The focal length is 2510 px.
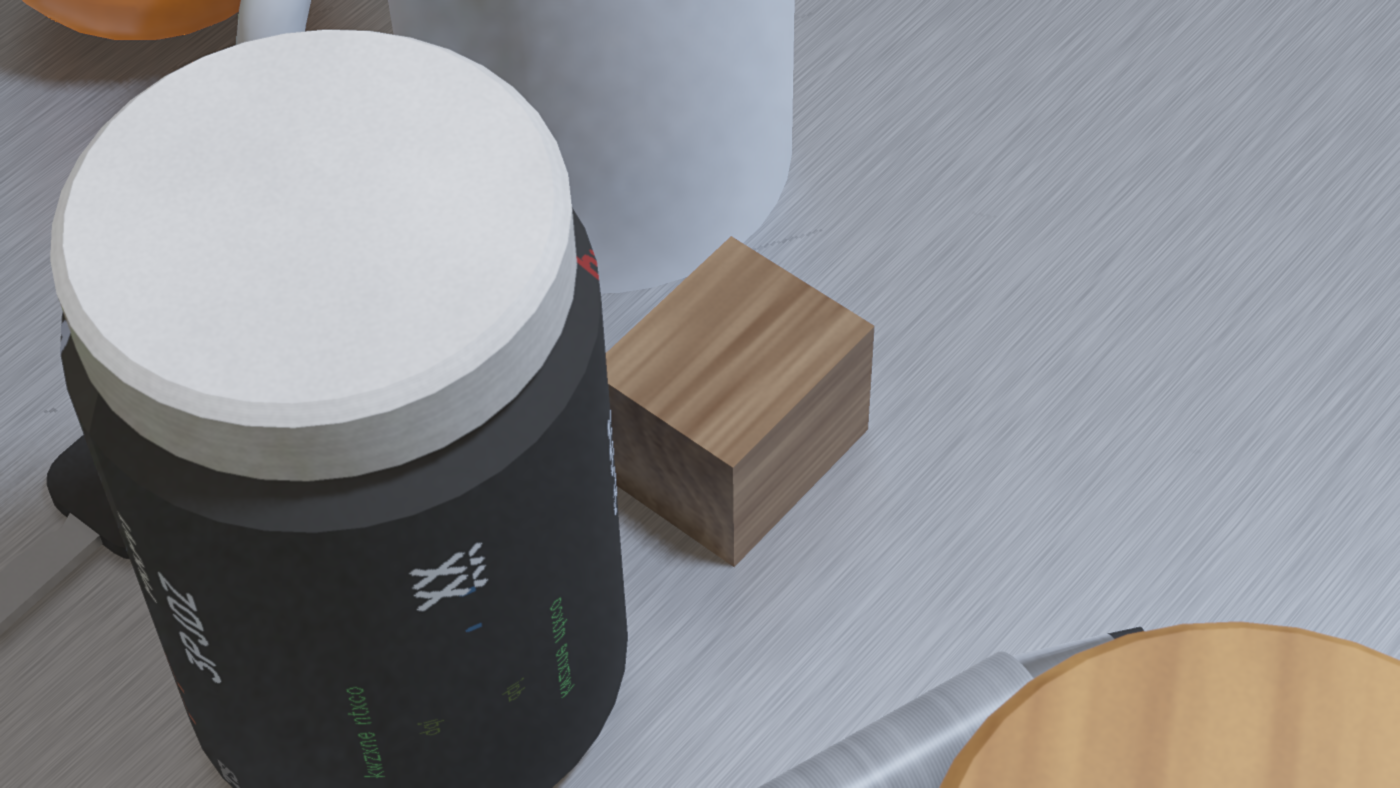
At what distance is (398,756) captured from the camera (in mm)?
351

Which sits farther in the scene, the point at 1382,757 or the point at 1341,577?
the point at 1341,577

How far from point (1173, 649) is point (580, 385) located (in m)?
0.10

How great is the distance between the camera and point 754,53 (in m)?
0.41

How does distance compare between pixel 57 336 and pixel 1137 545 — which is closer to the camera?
pixel 1137 545

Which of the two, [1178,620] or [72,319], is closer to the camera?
[72,319]

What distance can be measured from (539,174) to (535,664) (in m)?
0.07

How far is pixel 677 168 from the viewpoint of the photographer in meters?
0.42

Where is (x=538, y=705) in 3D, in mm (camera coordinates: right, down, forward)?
(-23, 44, 358)

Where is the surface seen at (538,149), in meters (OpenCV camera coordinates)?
(-0.020, -0.031, 0.314)

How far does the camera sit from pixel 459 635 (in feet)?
1.09

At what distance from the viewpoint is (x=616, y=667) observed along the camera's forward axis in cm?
38.2

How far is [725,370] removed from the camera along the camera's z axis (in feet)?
1.30

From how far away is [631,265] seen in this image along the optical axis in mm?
437

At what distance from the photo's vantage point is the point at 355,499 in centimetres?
30.4

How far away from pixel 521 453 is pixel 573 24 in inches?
4.00

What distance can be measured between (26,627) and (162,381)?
125 millimetres
